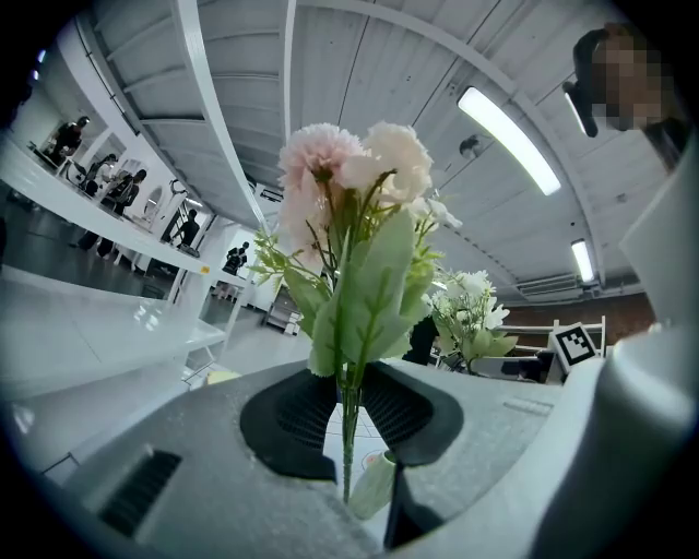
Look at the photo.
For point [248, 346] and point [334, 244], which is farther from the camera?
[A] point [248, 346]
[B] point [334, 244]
[A]
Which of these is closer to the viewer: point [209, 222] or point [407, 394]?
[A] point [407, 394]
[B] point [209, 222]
[A]
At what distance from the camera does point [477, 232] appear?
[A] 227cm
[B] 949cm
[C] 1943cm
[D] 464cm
[A]
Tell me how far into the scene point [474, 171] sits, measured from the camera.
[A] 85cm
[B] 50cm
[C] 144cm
[C]
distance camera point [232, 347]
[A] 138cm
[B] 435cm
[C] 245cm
[C]
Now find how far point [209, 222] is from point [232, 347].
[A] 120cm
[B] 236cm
[B]
